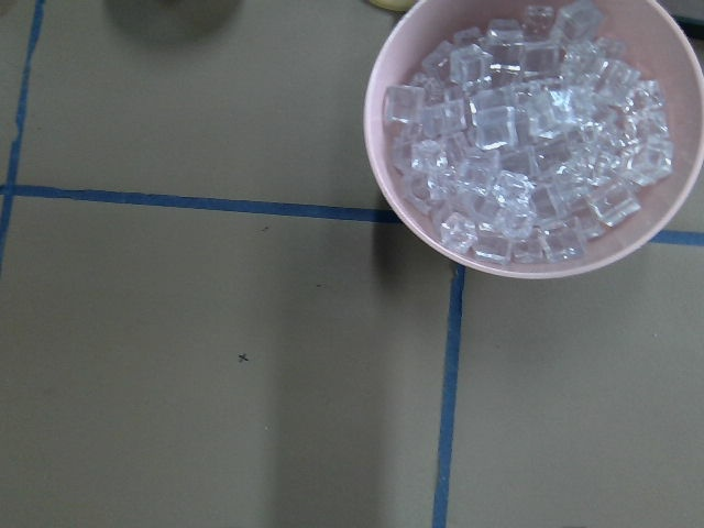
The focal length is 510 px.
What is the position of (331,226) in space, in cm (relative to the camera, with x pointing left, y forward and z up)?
(1.8, 42.1, 3.0)

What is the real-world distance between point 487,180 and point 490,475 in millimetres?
222

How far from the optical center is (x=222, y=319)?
0.425 metres

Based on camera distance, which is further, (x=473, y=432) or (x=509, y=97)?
(x=473, y=432)

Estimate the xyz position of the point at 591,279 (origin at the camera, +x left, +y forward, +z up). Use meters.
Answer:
(-0.183, 0.392, -0.014)

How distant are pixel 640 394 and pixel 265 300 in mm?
298

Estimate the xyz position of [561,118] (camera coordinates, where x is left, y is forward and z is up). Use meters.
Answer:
(-0.138, 0.337, 0.095)

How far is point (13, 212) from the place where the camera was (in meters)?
0.458

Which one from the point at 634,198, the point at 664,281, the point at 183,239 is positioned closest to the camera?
the point at 634,198

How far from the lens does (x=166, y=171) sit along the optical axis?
444 millimetres

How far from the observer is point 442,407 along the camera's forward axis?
39.6cm

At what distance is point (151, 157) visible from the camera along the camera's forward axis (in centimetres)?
44.7

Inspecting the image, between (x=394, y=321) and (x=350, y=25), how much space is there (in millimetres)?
255

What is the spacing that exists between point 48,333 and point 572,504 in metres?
0.449

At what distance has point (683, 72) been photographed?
31.5 centimetres

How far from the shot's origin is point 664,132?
32.6cm

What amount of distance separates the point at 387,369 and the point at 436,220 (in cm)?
12.7

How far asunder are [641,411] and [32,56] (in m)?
0.604

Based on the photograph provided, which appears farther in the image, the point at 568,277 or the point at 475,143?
the point at 568,277

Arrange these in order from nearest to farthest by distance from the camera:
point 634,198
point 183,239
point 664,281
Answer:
1. point 634,198
2. point 664,281
3. point 183,239

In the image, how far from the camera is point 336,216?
42.2cm

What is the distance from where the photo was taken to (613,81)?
1.108ft

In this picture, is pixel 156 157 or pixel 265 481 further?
pixel 156 157
